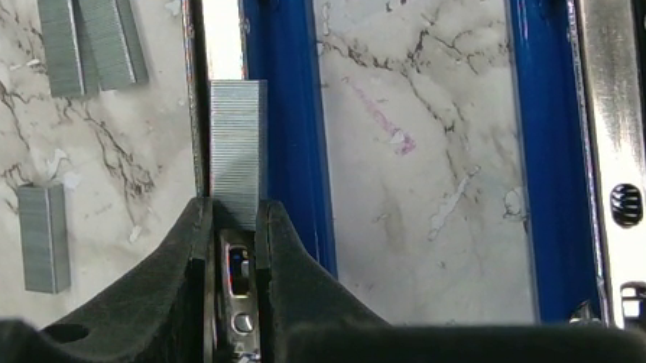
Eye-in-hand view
* **L/R of the short ribbed silver-grey strip seen at 106,9 w.r.t. gripper:** left
* **range to the silver staple strip seen at 237,96 from gripper tips:** 2.8 centimeters
* **the short ribbed silver-grey strip seen at 106,9 depth from viewpoint:** 18.4 centimeters
